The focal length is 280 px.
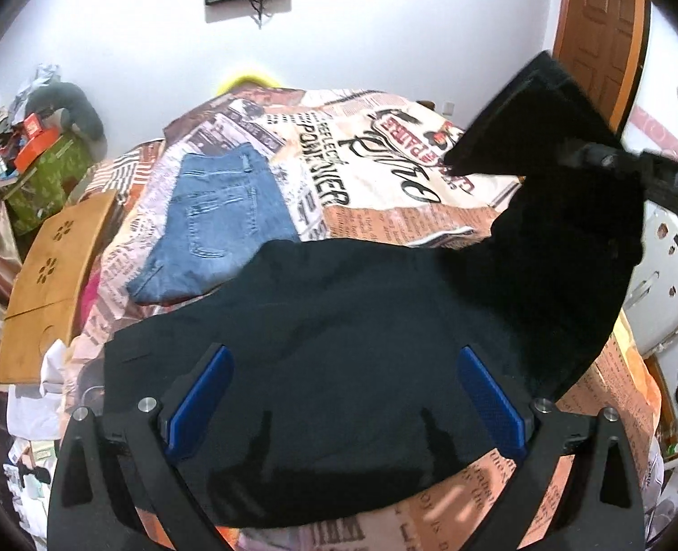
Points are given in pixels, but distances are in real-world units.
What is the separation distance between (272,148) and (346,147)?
0.508ft

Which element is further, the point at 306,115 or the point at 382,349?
the point at 306,115

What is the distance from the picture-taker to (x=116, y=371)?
0.696ft

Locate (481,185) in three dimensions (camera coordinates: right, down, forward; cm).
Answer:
(25.7, -16.2, 43.4)

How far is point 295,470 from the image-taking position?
0.473 ft

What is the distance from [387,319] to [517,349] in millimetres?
123

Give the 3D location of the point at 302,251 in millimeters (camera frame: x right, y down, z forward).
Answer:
(-36, -23, 273)

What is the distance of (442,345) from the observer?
205 millimetres

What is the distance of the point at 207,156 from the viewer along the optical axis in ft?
1.524

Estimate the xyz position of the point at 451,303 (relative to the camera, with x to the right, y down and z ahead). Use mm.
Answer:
(102, 26, 237)

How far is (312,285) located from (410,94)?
5.471 feet

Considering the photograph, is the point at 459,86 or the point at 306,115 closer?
the point at 306,115

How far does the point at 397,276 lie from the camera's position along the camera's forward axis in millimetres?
263

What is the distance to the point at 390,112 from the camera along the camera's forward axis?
54.3cm

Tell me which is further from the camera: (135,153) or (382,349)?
(135,153)

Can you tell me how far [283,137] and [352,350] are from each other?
48.6 centimetres

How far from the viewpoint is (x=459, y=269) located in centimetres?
26.7

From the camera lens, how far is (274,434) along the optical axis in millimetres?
162

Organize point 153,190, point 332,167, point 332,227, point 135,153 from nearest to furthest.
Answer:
point 332,227, point 332,167, point 153,190, point 135,153

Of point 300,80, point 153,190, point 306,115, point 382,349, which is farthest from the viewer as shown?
point 300,80

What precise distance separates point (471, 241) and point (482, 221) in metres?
0.067

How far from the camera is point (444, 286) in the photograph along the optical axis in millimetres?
253

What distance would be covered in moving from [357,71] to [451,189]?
50.25 inches
